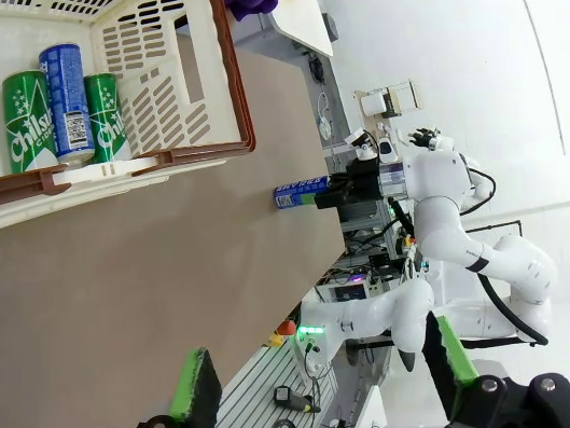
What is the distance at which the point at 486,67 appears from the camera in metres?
3.60

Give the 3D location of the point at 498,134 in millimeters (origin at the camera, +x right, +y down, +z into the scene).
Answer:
(2284, -888, 3729)

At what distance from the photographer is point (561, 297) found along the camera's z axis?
3.77m

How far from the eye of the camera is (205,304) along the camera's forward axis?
59.1 centimetres

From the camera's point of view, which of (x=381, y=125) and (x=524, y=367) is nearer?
(x=381, y=125)

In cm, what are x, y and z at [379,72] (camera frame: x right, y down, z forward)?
(105.6, -160.5, 414.7)

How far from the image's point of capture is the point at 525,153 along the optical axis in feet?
11.96

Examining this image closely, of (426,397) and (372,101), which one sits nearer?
(372,101)

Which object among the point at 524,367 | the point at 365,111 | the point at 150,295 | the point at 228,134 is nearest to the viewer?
the point at 228,134

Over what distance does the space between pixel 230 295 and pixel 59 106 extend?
41.7cm

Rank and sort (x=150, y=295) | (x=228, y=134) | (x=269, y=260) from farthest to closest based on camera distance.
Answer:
(x=269, y=260) → (x=150, y=295) → (x=228, y=134)

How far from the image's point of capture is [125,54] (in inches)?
17.20

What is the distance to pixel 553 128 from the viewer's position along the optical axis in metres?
3.42

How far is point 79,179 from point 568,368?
4076 millimetres

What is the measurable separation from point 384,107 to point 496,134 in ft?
6.38

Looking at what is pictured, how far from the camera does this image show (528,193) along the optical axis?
12.234ft

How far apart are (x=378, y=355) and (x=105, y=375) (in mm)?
3996

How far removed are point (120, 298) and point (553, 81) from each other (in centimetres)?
442.1

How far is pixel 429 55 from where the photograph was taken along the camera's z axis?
3.84 meters

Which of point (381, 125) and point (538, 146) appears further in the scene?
point (538, 146)

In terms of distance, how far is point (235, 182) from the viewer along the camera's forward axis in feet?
2.40

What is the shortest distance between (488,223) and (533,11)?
2457 millimetres

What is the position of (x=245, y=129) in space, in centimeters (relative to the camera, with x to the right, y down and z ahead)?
(-4.0, -8.5, 38.8)
